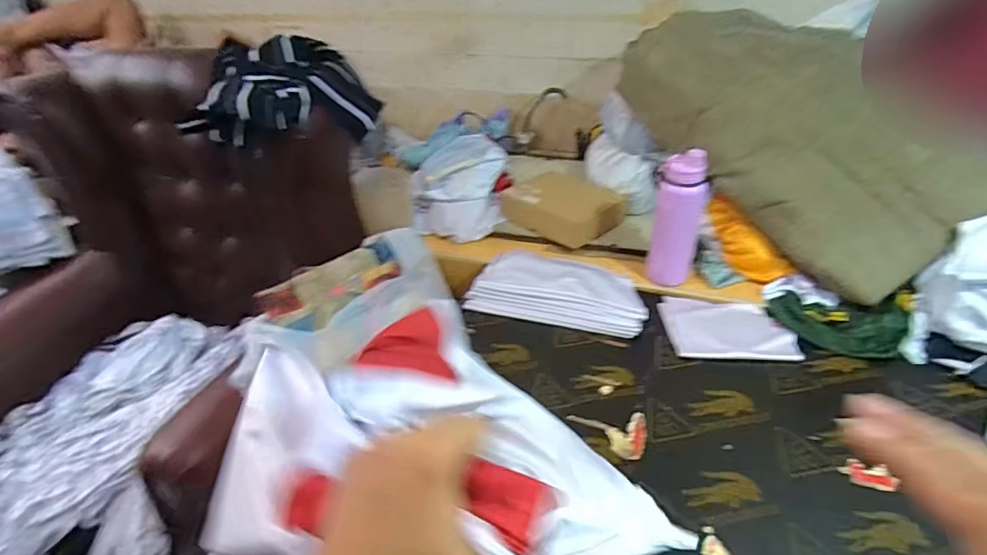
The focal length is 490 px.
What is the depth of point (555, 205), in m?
1.269
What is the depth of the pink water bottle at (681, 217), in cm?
104.4
